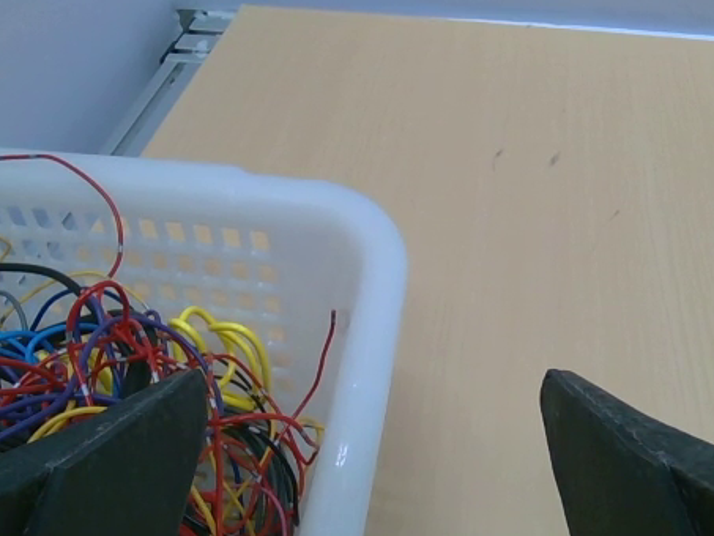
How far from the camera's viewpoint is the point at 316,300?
0.213 metres

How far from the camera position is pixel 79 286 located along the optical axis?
217mm

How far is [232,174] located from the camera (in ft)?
0.683

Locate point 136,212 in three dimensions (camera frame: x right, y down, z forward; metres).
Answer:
(-0.073, -0.018, 0.213)

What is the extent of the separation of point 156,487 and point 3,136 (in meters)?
0.323

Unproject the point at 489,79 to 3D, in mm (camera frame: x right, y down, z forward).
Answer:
(90, -127, 423)

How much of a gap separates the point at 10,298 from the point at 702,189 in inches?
13.54

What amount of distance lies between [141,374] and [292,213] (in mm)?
66

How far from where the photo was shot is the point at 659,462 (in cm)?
8.2

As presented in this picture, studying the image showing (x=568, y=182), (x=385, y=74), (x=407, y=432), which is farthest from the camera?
(x=385, y=74)

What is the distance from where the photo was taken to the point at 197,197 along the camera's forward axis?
0.206 m

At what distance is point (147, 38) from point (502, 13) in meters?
0.274

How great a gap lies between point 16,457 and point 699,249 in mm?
318

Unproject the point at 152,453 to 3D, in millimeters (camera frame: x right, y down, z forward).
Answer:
(-39, 35, 118)

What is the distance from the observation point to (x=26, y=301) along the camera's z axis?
23.0 centimetres

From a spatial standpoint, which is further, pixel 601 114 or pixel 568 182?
pixel 601 114

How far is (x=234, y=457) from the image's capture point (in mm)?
202

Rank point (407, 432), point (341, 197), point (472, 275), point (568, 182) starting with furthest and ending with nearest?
point (568, 182)
point (472, 275)
point (407, 432)
point (341, 197)

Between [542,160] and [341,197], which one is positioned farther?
[542,160]

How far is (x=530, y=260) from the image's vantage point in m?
0.314

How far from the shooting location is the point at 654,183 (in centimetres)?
34.5

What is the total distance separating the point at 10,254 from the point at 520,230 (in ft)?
0.770

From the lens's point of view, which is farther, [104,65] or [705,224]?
[104,65]
